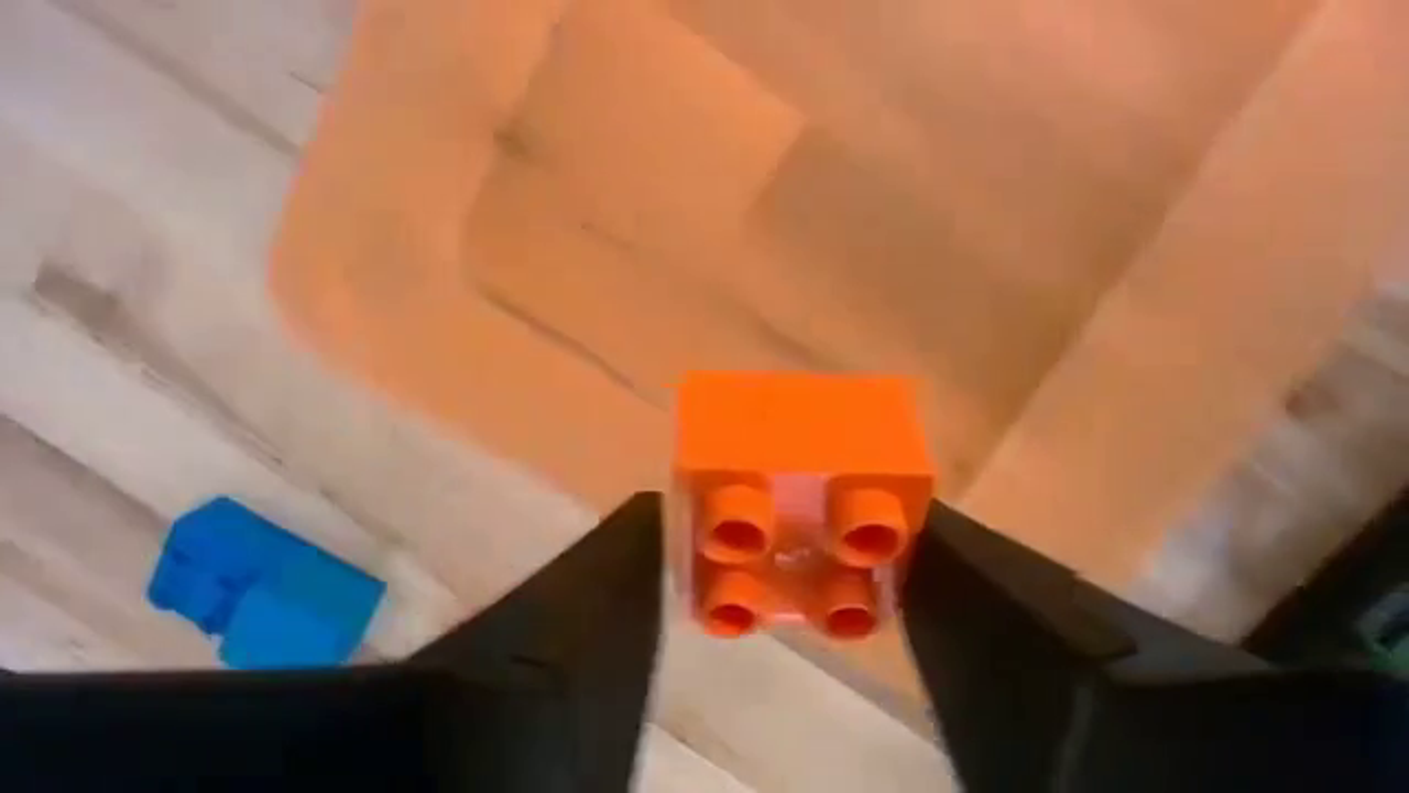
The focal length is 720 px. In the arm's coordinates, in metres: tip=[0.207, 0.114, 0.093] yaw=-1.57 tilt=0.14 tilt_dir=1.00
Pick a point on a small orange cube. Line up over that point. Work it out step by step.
Small orange cube: pixel (795, 496)
Spot straight below the gripper: (787, 521)
Offset right in the image ≈ 0.001 m
Offset up in the image ≈ 0.013 m
Image right, in the arm's axes = (cos(yaw), sin(yaw)) = (cos(-1.57), sin(-1.57)) = (0.001, -1.000)
Image up, in the arm's axes = (-sin(yaw), cos(yaw)) = (1.000, 0.001)
Move = offset right * image right + offset up * image up = 0.001 * (0.001, -1.000) + 0.013 * (1.000, 0.001) = (0.013, -0.001) m
New position = tip + move = (0.207, 0.114) + (0.013, -0.001) = (0.220, 0.113) m
Distance to move = sqrt(0.013^2 + (-0.001)^2) = 0.013 m
Lined up before moving (within 0.02 m)? 0.013 < 0.02, so yes
